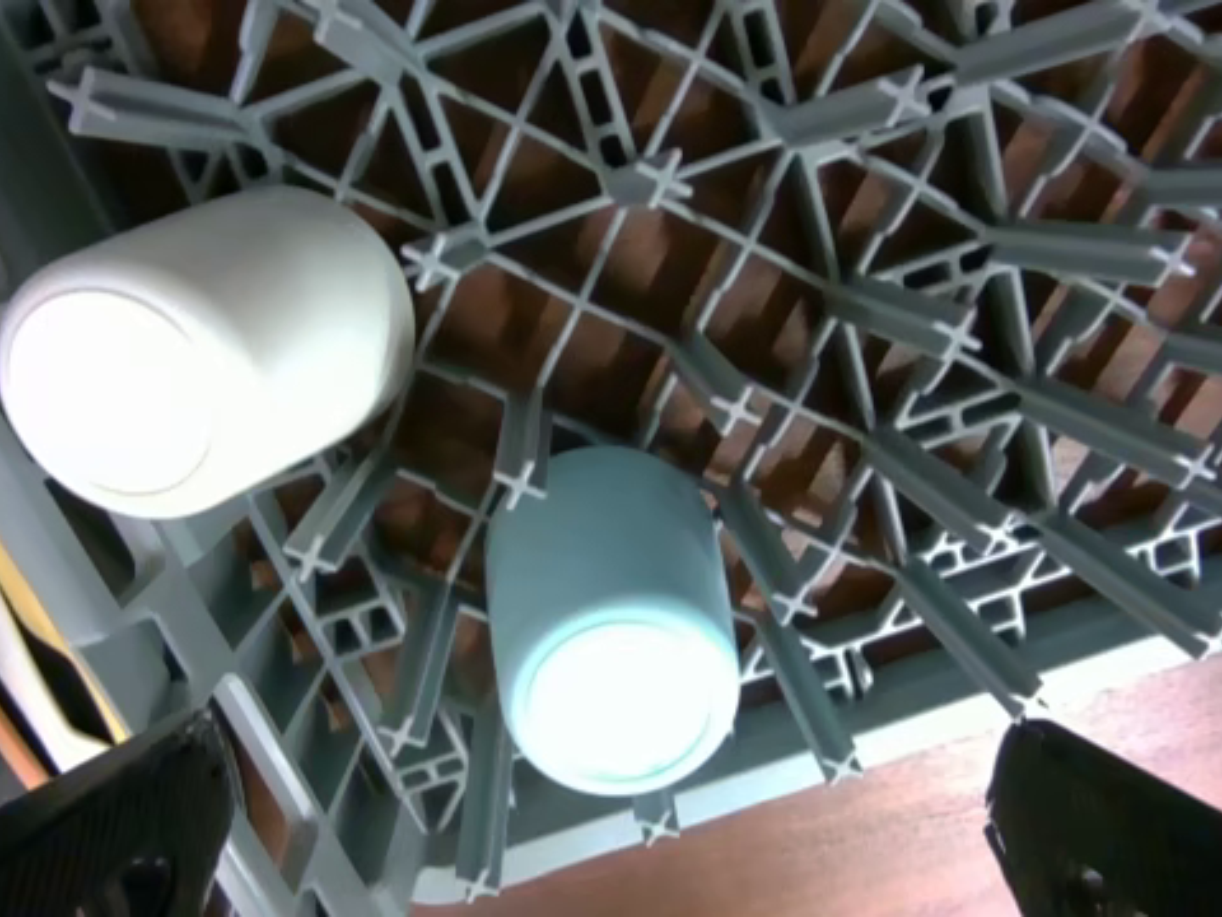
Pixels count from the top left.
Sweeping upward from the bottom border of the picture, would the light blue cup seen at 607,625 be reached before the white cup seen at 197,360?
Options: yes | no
yes

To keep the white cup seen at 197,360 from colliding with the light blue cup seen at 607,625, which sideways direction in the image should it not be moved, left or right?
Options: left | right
right

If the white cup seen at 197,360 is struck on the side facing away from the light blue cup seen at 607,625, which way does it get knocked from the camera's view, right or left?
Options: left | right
right

